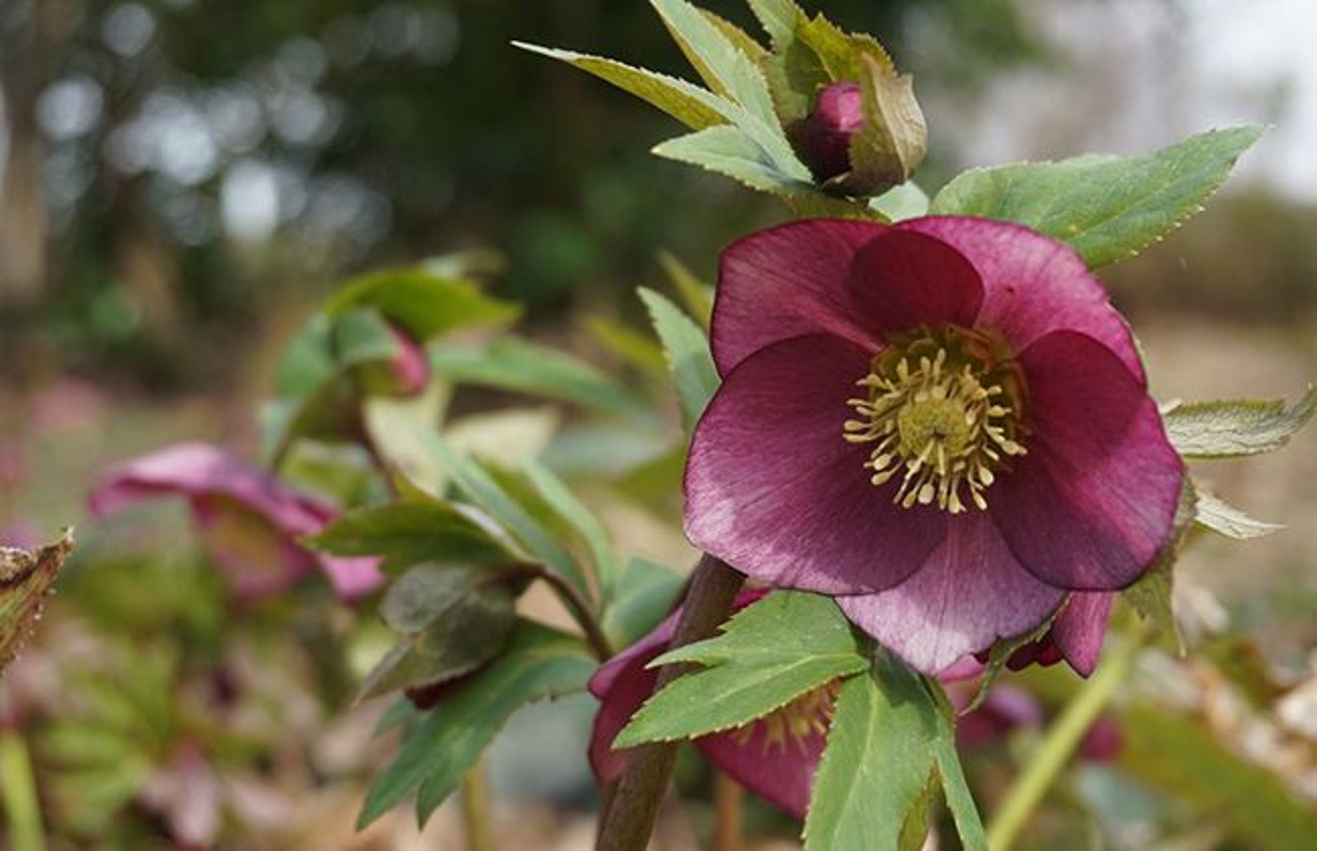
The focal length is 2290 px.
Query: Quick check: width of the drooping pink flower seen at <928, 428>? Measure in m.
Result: 0.066 m
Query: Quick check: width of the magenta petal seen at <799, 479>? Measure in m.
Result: 0.035 m
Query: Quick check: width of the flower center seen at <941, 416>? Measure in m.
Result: 0.025 m
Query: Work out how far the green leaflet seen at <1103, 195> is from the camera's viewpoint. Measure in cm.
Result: 30.4 cm
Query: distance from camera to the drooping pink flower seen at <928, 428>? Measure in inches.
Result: 12.6 in
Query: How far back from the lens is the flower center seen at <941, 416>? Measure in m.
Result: 0.318 m
